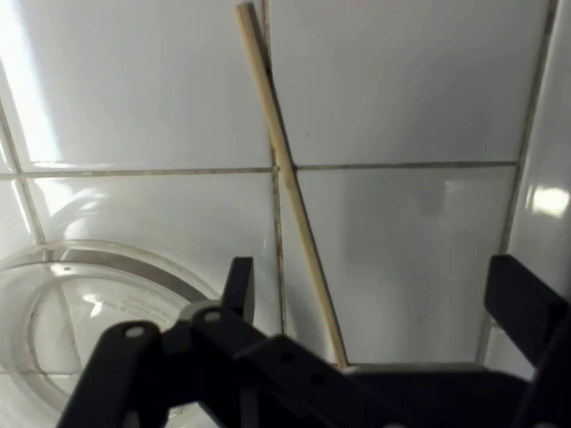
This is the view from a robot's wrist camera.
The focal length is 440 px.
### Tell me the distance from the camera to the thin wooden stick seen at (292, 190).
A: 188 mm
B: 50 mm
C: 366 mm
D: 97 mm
A: 188 mm

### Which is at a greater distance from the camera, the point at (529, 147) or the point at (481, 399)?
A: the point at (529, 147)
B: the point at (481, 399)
A: the point at (529, 147)

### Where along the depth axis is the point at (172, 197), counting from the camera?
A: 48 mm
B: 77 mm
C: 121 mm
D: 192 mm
D: 192 mm

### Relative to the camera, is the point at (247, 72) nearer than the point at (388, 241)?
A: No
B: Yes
B: Yes

